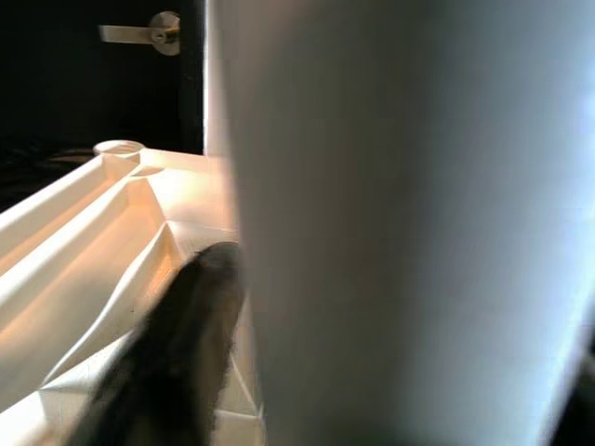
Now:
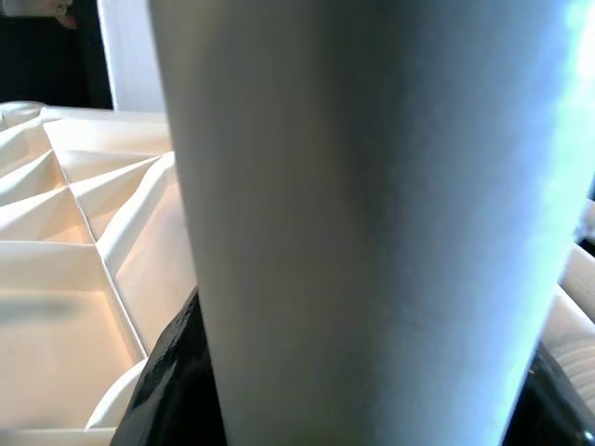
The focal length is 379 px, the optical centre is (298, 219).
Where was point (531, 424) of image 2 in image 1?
out of view
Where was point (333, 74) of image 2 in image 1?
out of view
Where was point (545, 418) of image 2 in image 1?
out of view
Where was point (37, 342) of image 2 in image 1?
out of view
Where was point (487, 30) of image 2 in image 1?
out of view
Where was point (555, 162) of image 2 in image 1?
out of view
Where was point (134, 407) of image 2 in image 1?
on the gripper
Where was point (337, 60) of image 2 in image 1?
out of view
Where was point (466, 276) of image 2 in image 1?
out of view
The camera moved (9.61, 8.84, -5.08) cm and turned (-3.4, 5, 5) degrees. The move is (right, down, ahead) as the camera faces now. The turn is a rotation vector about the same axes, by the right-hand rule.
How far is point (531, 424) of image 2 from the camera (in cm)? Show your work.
Same point in image 1: out of view, so can't triangulate
Depth by eye: about 6.1 cm
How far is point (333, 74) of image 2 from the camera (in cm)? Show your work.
Same point in image 1: out of view, so can't triangulate
Depth by eye: about 4.5 cm
